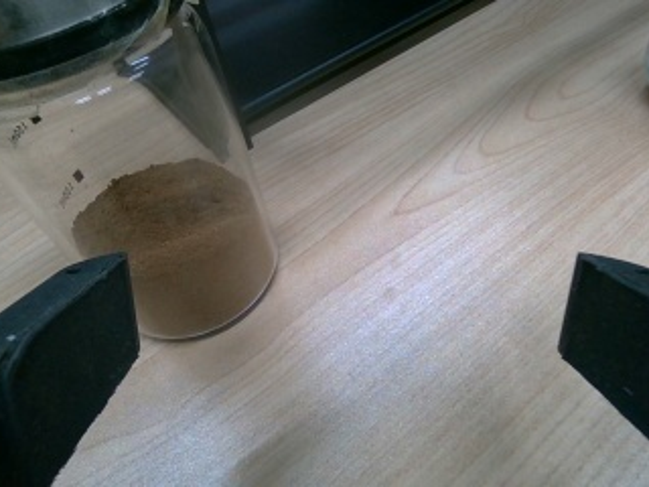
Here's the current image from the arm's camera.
Q1. Which lies at a shorter distance from the camera: pixel (218, 423) or pixel (345, 31)?
A1. pixel (218, 423)

Q2. Guess how far pixel (291, 163) is from the lens.
A2. 17.8 cm

Q3. Which of these is closer to the viewer: pixel (566, 53) or pixel (201, 242)?
A3. pixel (201, 242)

Q4. how far is it pixel (218, 423) to pixel (514, 425)
A4. 6.9 cm

Q5. I need the actual distance from pixel (345, 31) to pixel (566, 53), not the on-screen one.
A5. 10.6 cm

Q6. How far from the camera would you say pixel (514, 425) is?
A6. 10.0 cm

Q7. From where this photo was taken, how far away is pixel (291, 234)?
A7. 15.0 cm

Q8. What is the distance between pixel (201, 242) and pixel (291, 163), measured point to point?
A8. 8.1 cm

